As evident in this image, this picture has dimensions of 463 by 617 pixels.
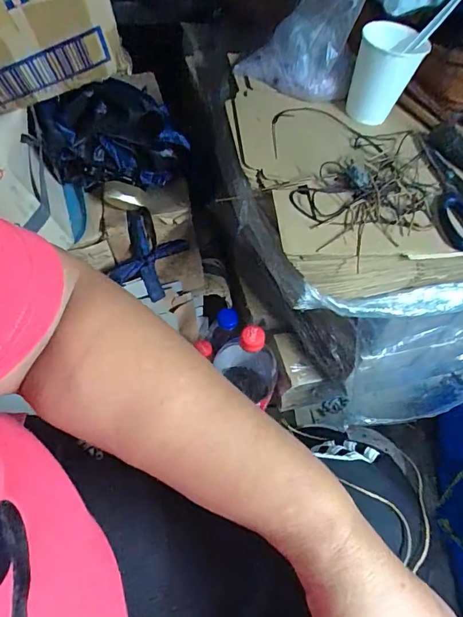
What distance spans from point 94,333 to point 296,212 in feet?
0.834

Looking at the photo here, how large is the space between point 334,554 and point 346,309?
0.243 metres

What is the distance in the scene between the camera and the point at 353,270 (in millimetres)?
411

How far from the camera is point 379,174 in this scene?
456 millimetres

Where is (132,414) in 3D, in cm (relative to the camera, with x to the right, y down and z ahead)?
(-5.2, 5.5, 22.7)

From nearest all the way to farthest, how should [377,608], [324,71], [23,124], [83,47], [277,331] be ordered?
[377,608] < [83,47] < [23,124] < [324,71] < [277,331]

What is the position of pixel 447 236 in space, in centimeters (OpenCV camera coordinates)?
(21.1, -7.0, 42.2)

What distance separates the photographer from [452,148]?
47.2 centimetres

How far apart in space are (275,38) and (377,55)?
0.444 feet

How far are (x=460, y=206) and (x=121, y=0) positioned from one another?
60.9 cm

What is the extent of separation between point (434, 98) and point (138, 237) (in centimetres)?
38.8

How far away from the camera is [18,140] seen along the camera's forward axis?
0.416 metres

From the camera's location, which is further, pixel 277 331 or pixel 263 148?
pixel 277 331

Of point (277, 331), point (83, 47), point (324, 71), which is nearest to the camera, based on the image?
point (83, 47)

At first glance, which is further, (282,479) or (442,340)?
(442,340)

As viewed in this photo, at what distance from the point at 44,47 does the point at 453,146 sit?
1.365ft

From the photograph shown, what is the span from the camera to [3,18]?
0.337m

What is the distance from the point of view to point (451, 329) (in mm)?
491

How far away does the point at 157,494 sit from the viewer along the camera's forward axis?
29.8 centimetres

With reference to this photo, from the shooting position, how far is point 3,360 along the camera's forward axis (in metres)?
0.209

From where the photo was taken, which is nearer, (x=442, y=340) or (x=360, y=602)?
(x=360, y=602)

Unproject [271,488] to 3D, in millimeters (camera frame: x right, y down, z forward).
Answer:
(20, 90, 216)

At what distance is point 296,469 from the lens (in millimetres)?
223
